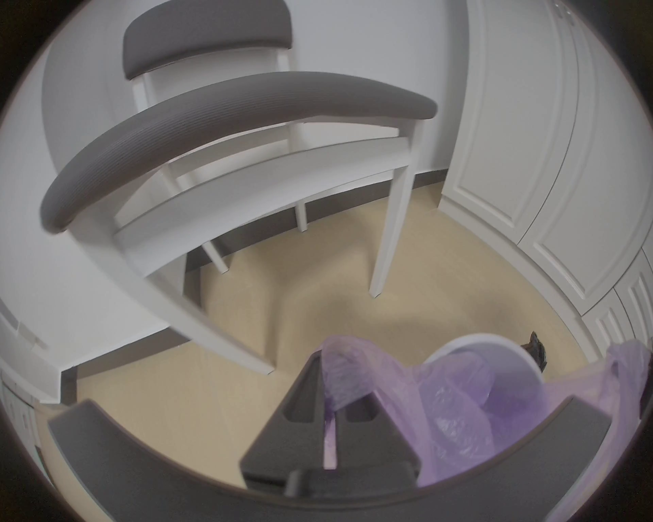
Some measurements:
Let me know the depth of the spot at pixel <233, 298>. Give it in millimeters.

485 millimeters

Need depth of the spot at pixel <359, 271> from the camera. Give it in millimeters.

532 millimeters

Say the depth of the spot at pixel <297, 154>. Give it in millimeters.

121 millimeters

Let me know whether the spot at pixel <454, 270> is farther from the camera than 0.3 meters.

Yes

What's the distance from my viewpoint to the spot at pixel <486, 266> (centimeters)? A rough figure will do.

51 centimeters

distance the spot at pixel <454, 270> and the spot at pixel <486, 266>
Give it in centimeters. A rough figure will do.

16 centimeters

